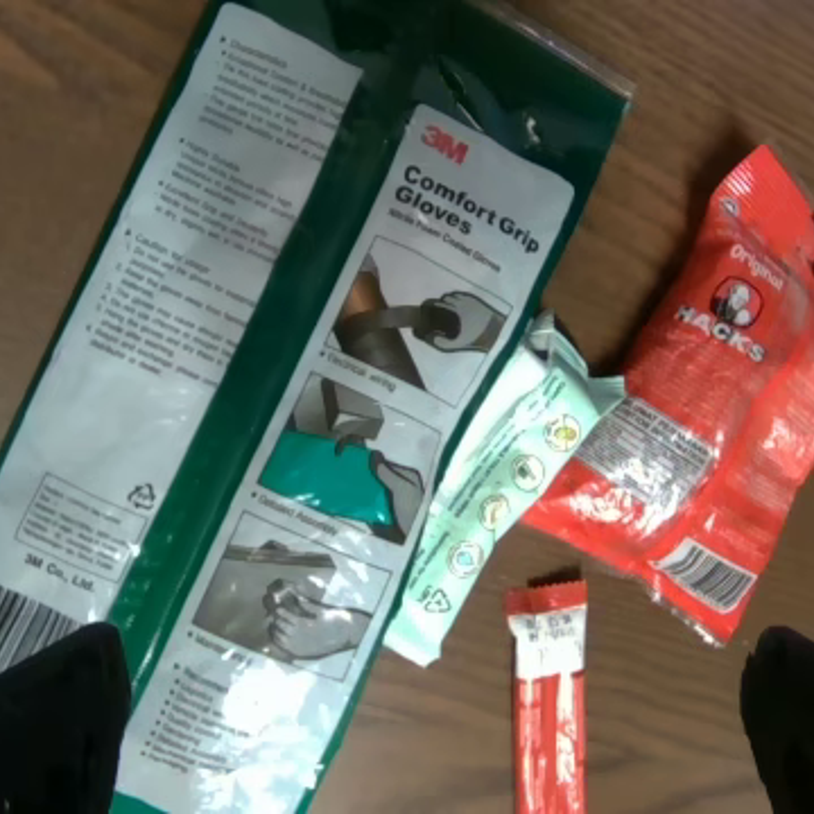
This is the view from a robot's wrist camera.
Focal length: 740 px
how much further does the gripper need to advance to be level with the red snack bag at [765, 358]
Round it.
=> 7 inches
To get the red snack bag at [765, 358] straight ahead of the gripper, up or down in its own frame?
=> Down
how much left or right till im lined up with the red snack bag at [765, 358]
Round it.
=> Right: 5 inches
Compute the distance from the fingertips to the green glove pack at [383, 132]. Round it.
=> 7 inches
